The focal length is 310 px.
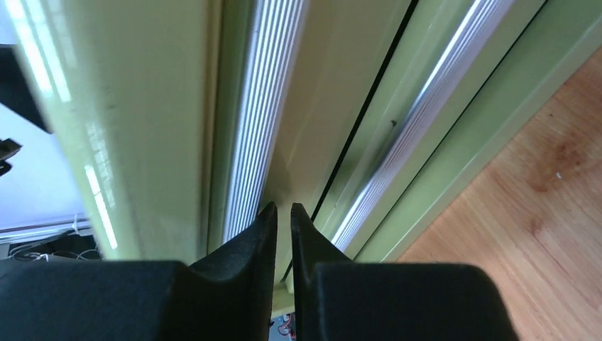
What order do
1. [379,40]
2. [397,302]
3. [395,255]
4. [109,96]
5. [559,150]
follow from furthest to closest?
[395,255]
[559,150]
[379,40]
[109,96]
[397,302]

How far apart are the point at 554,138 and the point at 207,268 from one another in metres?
0.150

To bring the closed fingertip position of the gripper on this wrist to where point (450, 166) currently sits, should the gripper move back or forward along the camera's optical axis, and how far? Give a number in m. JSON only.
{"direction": "forward", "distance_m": 0.023}

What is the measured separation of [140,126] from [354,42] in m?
0.076

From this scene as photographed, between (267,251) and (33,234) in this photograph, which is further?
(33,234)

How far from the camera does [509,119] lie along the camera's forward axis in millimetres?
144

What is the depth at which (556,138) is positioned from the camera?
0.131m

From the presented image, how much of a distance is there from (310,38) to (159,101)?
0.166 ft

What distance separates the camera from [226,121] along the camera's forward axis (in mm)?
102

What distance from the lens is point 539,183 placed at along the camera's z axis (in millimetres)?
139

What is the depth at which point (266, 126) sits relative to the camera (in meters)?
0.102

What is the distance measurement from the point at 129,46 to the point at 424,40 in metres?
0.094

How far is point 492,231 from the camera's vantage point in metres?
0.161

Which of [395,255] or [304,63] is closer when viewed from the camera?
[304,63]

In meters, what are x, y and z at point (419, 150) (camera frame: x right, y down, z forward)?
(0.066, -0.010, 0.165)

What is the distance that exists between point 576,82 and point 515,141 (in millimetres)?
33

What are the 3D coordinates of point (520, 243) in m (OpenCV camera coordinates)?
(0.109, 0.037, 0.149)

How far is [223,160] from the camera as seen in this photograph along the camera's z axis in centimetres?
11.1

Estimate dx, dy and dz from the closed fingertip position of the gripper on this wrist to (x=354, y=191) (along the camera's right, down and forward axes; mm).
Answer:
(35, -8, 11)

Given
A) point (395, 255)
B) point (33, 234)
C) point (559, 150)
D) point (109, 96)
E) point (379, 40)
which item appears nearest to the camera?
point (109, 96)

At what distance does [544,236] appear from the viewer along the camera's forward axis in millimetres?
139

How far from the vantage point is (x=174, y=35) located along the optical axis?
7.9 cm

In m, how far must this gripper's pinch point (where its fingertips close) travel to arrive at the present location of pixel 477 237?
0.110

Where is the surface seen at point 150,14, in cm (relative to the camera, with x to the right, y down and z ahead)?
(-3.6, -3.8, 7.4)

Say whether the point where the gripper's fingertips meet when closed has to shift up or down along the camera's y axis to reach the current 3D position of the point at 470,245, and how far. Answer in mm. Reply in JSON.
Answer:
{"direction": "down", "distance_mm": 24}

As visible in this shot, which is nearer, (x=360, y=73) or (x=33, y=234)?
(x=360, y=73)

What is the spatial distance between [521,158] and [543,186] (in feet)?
0.052
